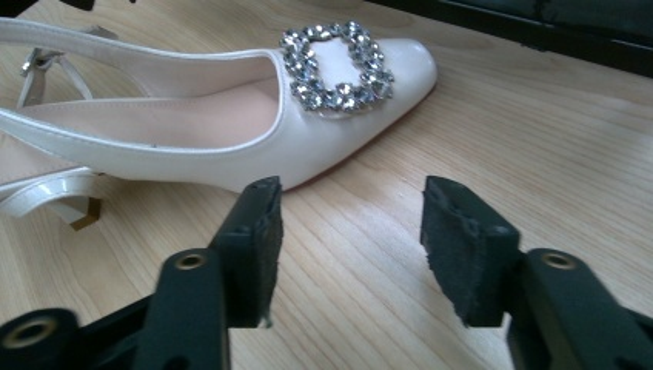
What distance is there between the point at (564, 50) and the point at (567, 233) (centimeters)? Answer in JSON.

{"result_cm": 9.5}

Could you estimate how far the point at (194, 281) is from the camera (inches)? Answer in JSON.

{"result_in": 2.4}

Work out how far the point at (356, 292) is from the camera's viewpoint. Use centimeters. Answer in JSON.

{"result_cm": 13.5}

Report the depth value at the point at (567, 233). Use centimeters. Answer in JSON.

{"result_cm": 12.4}

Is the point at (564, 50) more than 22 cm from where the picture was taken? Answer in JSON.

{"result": false}

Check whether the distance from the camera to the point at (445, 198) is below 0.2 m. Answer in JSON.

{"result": true}

